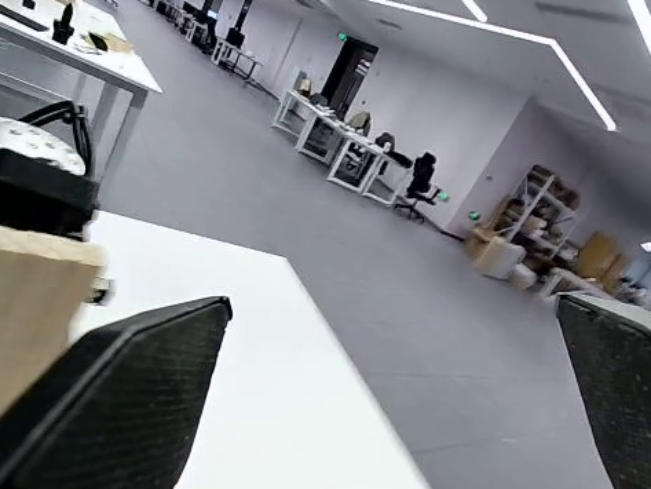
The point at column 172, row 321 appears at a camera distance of 3.2 in.
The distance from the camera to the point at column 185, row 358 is 3.3 in.
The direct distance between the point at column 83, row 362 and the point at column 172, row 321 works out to 0.7 in.
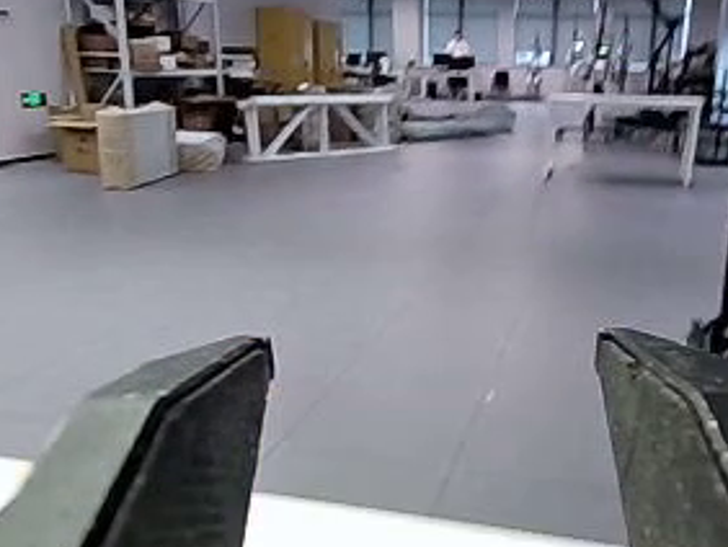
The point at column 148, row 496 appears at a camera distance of 2.6 in.
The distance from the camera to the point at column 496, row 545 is 18.2 in.
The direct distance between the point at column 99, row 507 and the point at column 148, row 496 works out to 0.2 in.
